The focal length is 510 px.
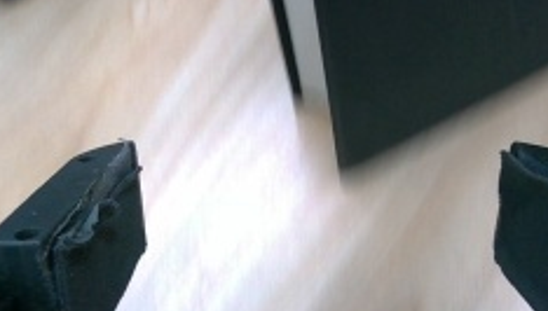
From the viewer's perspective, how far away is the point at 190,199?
16.2 cm

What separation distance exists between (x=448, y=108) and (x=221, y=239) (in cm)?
8.0

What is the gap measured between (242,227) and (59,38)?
125mm

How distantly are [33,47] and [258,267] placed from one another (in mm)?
143

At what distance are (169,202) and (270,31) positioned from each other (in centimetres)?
7.8

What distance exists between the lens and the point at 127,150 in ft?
0.317

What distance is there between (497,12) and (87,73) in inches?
5.83

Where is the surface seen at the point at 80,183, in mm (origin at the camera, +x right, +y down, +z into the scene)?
(-31, 5, 83)

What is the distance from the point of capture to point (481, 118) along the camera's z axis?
0.160m

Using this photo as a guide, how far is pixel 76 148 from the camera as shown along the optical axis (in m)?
0.182

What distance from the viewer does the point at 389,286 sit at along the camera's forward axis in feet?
0.444

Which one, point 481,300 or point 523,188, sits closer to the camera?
point 523,188

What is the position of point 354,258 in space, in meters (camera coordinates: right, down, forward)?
(0.023, 0.029, 0.142)

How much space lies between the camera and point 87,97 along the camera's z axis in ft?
0.641

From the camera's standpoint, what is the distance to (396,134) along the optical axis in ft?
0.504

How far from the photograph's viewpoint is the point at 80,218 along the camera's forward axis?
0.250 feet

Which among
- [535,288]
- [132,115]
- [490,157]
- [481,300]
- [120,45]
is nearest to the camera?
[535,288]

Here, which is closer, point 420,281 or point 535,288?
point 535,288

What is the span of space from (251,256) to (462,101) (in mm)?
80

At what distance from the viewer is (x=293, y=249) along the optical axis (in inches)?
5.75

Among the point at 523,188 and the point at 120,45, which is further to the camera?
the point at 120,45

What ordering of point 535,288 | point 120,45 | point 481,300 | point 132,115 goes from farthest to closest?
point 120,45 > point 132,115 > point 481,300 > point 535,288

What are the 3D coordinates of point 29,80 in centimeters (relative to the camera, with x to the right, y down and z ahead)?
(-9.7, -3.0, 20.6)
